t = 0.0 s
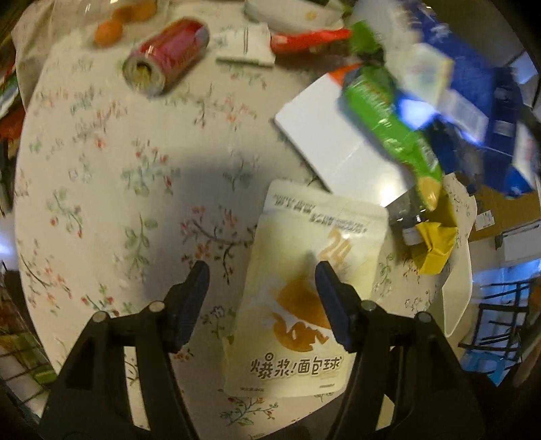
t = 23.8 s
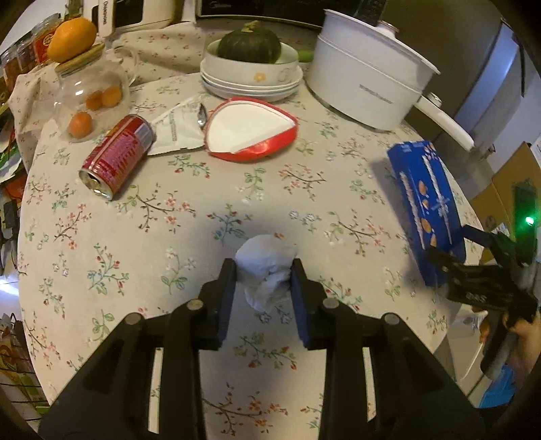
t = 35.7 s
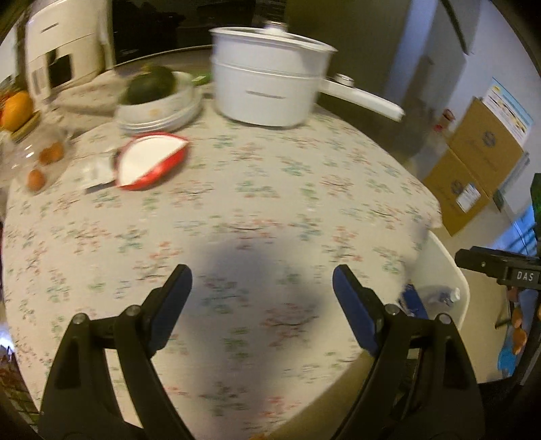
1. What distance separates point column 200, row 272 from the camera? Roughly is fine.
The camera is 202 millimetres from point column 200, row 272.
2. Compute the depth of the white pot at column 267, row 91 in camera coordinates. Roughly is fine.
About 298 millimetres.
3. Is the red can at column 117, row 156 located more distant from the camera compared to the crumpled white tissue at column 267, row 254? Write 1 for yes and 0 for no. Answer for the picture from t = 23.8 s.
1
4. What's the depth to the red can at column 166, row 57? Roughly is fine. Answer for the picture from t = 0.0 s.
It's roughly 119 millimetres from the lens.
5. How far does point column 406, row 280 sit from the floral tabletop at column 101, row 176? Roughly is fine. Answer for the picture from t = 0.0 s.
303 millimetres
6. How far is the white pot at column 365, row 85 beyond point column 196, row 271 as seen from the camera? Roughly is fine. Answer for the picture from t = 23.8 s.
It's 84 millimetres deeper.
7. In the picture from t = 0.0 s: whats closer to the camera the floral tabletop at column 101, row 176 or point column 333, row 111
Going with the floral tabletop at column 101, row 176.
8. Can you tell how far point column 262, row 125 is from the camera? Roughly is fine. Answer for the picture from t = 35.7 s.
Close to 376 millimetres.
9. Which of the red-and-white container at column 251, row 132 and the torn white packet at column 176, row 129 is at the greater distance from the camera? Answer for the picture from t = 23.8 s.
The red-and-white container, by depth.
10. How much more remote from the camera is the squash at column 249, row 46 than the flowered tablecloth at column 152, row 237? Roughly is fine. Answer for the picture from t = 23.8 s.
That's about 56 millimetres.
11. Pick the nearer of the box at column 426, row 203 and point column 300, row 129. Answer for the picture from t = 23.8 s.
the box at column 426, row 203
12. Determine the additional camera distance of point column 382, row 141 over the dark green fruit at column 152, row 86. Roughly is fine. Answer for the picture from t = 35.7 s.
Looks like 260 millimetres.
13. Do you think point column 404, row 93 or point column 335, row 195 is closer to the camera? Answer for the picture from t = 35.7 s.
That's point column 335, row 195.
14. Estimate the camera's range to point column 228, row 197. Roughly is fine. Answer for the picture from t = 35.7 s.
Maybe 264 millimetres.
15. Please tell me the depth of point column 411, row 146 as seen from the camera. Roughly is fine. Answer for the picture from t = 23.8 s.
195 millimetres or so.
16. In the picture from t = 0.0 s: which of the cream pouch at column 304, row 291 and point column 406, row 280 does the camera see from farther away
My answer is point column 406, row 280.
